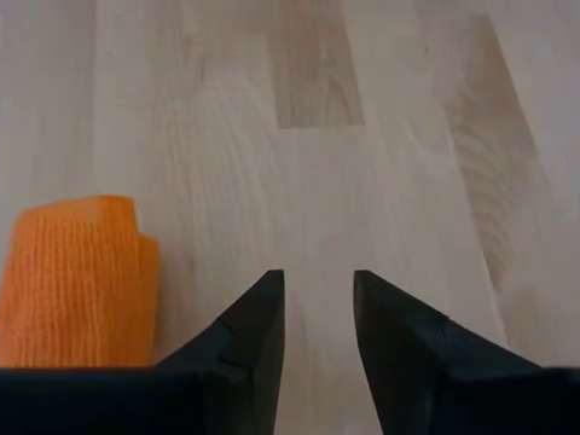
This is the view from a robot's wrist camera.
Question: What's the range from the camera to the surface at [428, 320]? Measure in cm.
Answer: 7.4 cm.

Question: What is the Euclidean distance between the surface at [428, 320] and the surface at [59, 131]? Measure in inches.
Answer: 7.0 in.

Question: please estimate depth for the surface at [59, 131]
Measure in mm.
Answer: 176 mm.

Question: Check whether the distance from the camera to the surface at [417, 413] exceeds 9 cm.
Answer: No.

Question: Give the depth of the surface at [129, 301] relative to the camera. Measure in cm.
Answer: 12.5 cm.

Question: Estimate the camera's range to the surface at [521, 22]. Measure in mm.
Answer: 231 mm.

